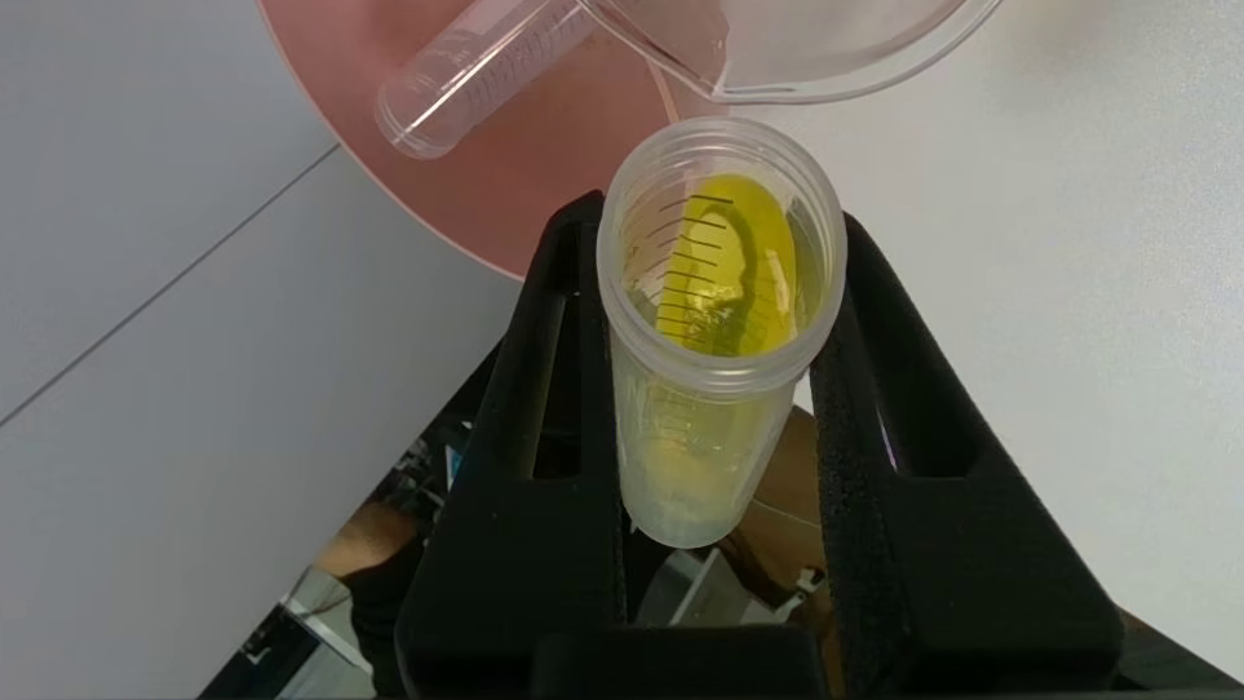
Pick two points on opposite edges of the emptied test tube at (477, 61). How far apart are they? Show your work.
Physical size: about 2.7 cm
Endpoints: (447, 29), (509, 97)
Size in the image = sqrt((509 - 447)^2 + (97 - 29)^2) = 92 px
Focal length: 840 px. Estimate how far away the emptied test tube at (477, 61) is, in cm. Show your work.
Distance from the camera = focal length * physical size / size in the image = 840 * 2.7 / 92 = 24.7 cm
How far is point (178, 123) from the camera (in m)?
0.334
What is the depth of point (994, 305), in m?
0.282
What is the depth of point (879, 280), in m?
0.103
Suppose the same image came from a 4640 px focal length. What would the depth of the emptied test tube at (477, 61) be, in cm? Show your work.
Distance from the camera = focal length * physical size / size in the image = 4640 * 2.7 / 92 = 136.2 cm
